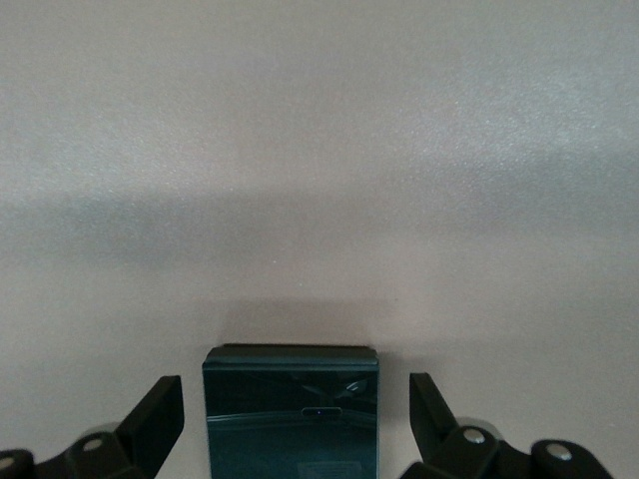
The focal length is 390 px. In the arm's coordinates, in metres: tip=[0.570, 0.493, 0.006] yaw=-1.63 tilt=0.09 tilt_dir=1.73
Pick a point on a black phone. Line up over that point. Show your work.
Black phone: at (291, 408)
Where the gripper would land: (296, 381)
Error right in the image: about -0.001 m
Error up in the image: about -0.004 m
Image right, in the arm's axes = (cos(yaw), sin(yaw)) = (cos(-1.63), sin(-1.63)) = (-0.059, -0.998)
Image up, in the arm's axes = (-sin(yaw), cos(yaw)) = (0.998, -0.059)
Move = error right * image right + error up * image up = -0.001 * (-0.059, -0.998) + (-0.004) * (0.998, -0.059) = (-0.004, 0.001) m
Goal = tip + move = (0.570, 0.493) + (-0.004, 0.001) = (0.566, 0.494) m
Length of the move = sqrt((-0.004)^2 + 0.001^2) = 0.004 m
Lined up before moving (within 0.02 m)? 0.004 < 0.02, so yes
